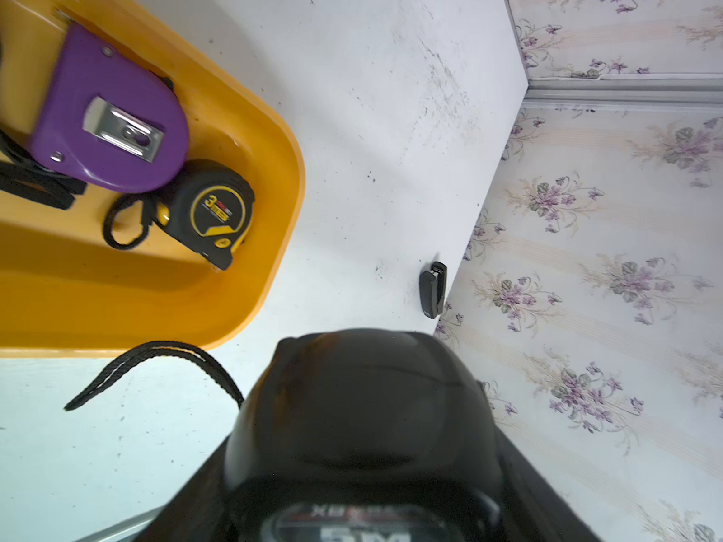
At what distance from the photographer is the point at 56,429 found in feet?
0.756

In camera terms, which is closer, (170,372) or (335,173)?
(170,372)

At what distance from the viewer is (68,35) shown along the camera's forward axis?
0.509 feet

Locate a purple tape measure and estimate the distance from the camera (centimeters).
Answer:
(107, 113), 17.0 centimeters

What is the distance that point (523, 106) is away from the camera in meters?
0.693

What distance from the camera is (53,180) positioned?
0.583 ft

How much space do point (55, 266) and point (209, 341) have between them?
0.100 metres

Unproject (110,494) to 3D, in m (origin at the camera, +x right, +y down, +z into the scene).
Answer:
(-0.218, 0.183, 0.275)

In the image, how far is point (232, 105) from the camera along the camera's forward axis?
8.10 inches

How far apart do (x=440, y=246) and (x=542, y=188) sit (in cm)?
29.5

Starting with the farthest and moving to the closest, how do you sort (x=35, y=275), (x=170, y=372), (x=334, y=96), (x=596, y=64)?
(x=596, y=64) > (x=334, y=96) > (x=170, y=372) > (x=35, y=275)

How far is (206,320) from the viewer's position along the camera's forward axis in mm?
237

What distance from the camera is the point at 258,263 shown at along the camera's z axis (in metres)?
0.243

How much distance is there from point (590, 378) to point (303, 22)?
692mm

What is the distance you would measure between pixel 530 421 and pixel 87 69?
0.775 m

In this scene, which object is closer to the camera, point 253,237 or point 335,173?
point 253,237

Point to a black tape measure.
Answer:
(356, 403)

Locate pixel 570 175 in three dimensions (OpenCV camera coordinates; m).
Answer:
(0.438, -0.188, 0.620)

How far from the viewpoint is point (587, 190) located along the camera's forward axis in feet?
1.963
